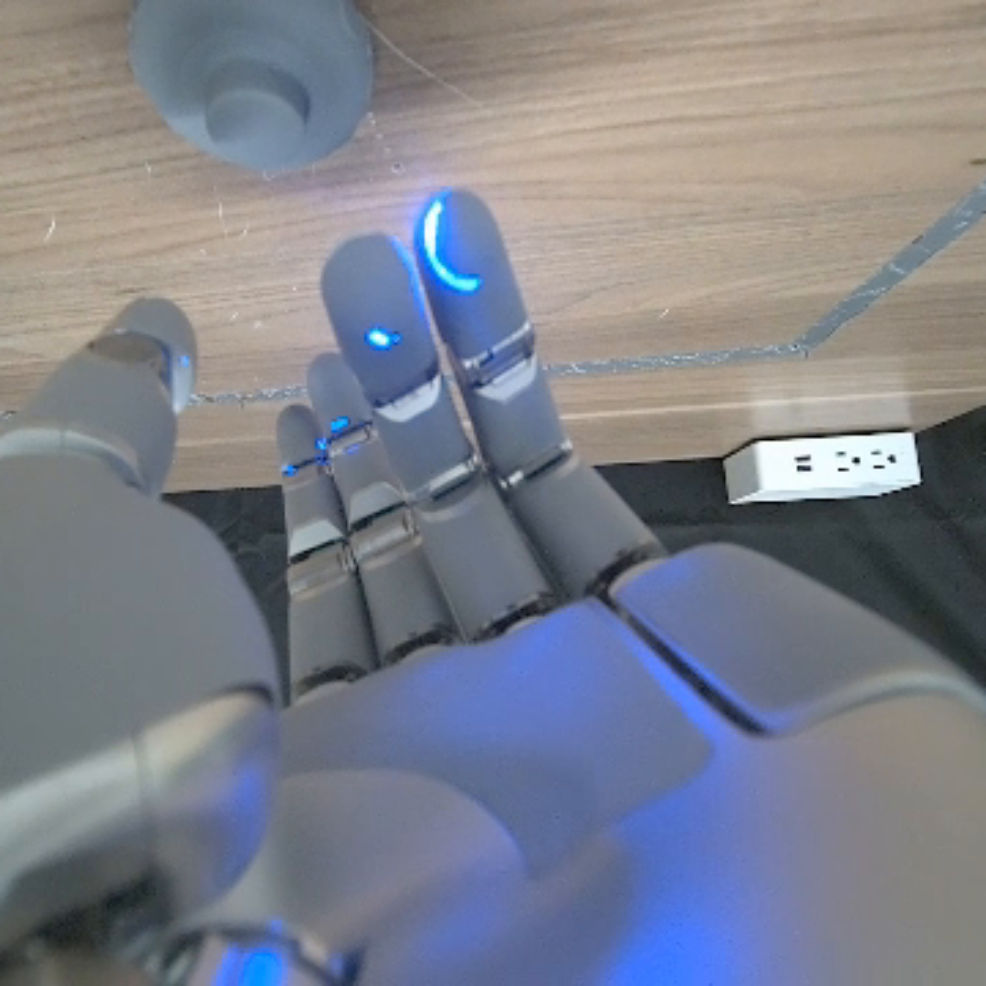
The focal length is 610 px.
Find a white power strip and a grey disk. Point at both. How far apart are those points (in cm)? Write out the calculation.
White power strip: at (831, 458), depth ≈ 54.8 cm
Grey disk: at (250, 67), depth ≈ 14.5 cm
Offset across the image ≈ 42.2 cm
Depth offset = 54.8 - 14.5 = 40.3 cm
Straight-line distance = √(offset across the image² + depth offset²) = √(42.2² + 40.3²) = 58.4 cm
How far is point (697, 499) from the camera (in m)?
0.622
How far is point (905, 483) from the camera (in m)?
0.554
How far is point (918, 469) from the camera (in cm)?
55.0
